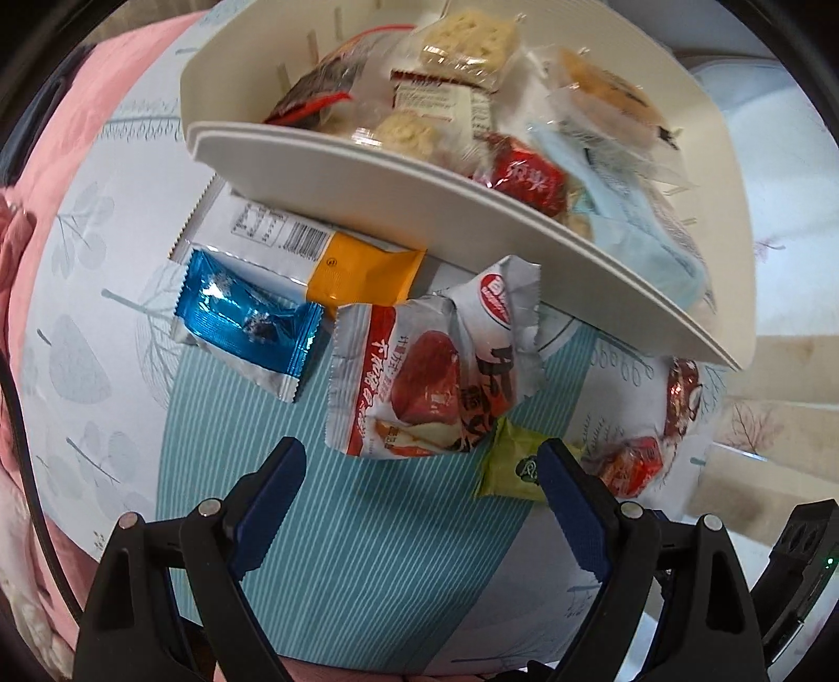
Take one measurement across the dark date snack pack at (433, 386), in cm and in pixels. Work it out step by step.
Real size ≈ 6.2 cm
Edges: (430, 294), (436, 453)
Size in the image = √((436 - 430)² + (453 - 294)²) = 159 px
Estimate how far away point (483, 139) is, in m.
0.15
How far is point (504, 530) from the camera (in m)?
0.18
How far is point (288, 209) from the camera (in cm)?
13.7
